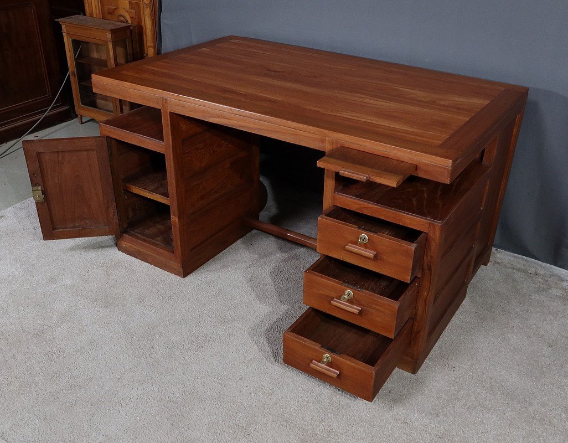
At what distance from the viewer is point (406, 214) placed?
1445 mm

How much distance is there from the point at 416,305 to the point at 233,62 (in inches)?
43.7

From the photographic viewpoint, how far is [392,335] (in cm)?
150

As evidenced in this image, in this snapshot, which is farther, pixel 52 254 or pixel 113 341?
pixel 52 254

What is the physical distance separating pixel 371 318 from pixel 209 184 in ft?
2.90

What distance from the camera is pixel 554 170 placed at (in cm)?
204

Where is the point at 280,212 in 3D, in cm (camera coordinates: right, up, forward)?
(-2, 4, 257)

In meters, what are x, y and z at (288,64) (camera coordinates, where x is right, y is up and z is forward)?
(0.02, 0.57, 2.08)

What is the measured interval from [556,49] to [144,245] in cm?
160

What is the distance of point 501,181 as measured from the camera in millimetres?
2021

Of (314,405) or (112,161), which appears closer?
(314,405)

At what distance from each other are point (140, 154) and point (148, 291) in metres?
0.54

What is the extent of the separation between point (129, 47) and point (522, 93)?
1960 mm

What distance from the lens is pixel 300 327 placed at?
5.38 feet

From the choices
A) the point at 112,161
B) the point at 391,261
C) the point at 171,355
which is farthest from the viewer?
the point at 112,161

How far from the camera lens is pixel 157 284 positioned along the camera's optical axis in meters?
2.07

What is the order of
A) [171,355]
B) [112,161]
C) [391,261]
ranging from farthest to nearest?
[112,161] > [171,355] > [391,261]

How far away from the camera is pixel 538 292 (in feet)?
6.75

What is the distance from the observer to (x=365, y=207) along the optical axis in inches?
58.5

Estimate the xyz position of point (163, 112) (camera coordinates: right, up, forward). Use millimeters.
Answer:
(-389, 350, 1833)

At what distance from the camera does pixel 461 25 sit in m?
2.01

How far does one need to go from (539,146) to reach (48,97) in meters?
2.67
